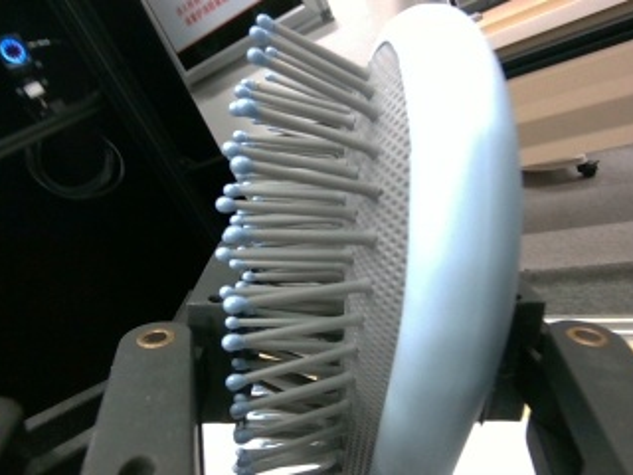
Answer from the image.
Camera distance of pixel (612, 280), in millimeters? 1192 millimeters, roughly.
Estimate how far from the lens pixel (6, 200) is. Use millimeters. That's 1143 millimeters.
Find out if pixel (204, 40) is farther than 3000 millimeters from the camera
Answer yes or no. no
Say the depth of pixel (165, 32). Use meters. Estimated at 1.381 meters.
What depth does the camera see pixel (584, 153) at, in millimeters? It's roughly 1174 millimeters from the lens.
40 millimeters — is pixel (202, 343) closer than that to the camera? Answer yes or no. no
